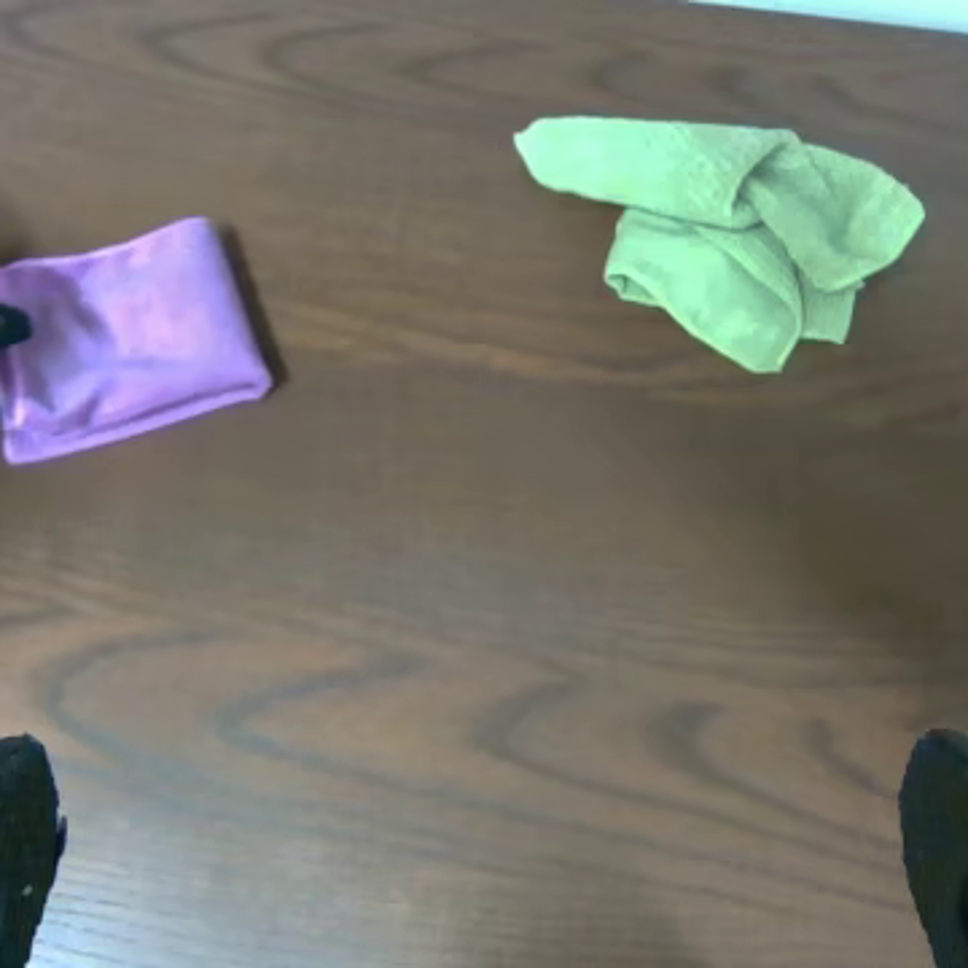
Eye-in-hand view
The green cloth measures 5 inches across.
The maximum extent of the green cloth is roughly 9 inches.
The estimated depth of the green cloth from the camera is 21 inches.
